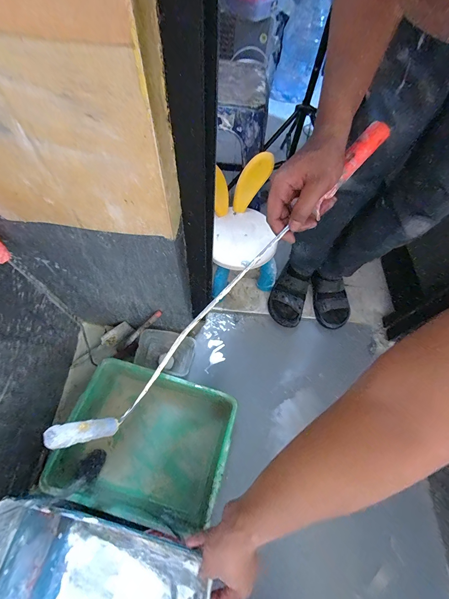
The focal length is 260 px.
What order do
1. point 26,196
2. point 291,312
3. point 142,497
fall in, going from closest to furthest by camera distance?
point 26,196, point 142,497, point 291,312

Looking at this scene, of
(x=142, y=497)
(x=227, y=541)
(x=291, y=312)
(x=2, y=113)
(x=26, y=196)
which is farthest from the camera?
(x=291, y=312)

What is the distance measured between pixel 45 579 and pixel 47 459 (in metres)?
0.293

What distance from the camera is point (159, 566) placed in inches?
16.31

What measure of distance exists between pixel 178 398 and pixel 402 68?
874 millimetres

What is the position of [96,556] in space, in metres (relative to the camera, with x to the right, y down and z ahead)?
(-0.210, 0.421, 0.431)

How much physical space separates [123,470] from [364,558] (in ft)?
2.098

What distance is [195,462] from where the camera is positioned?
2.323 ft

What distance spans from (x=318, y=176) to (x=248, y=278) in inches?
25.64

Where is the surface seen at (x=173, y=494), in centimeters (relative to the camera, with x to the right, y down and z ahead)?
(-12.7, 49.2, 66.2)

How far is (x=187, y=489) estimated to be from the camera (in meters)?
0.667

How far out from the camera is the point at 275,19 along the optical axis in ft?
4.409

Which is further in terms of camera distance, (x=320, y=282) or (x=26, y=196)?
(x=320, y=282)

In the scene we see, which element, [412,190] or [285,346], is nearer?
[412,190]

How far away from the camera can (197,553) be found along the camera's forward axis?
40.7 centimetres

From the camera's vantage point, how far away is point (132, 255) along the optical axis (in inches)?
19.30

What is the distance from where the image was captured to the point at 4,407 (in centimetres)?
55.2

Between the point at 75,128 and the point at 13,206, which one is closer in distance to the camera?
the point at 75,128

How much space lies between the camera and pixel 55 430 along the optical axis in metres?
0.324

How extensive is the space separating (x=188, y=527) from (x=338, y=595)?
15.51 inches

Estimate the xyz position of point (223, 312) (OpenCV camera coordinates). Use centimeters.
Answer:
(-0.2, 4.5, 90.9)

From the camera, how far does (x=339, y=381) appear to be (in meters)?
0.848

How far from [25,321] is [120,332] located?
0.256 meters
